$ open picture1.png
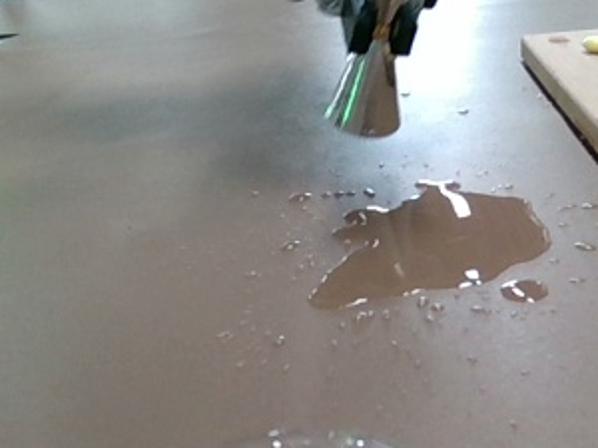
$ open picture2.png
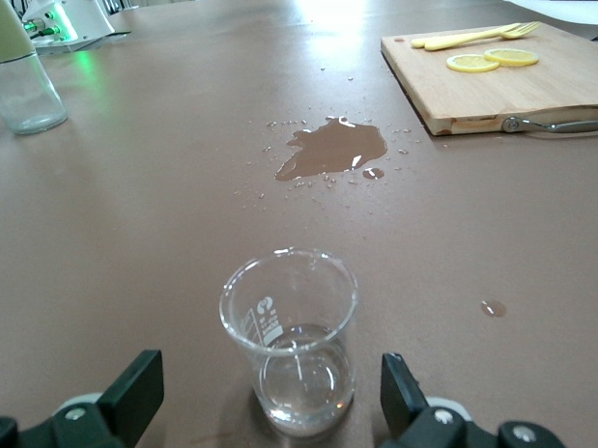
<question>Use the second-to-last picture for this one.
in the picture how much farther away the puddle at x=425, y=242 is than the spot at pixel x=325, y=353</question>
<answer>71 mm.</answer>
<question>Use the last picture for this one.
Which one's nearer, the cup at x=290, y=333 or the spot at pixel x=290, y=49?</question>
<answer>The cup at x=290, y=333, it seems.</answer>
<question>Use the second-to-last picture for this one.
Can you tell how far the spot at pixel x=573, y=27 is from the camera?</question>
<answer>Somewhere near 723 mm.</answer>
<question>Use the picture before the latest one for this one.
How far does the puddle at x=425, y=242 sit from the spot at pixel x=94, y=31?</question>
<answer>That's roughly 854 mm.</answer>
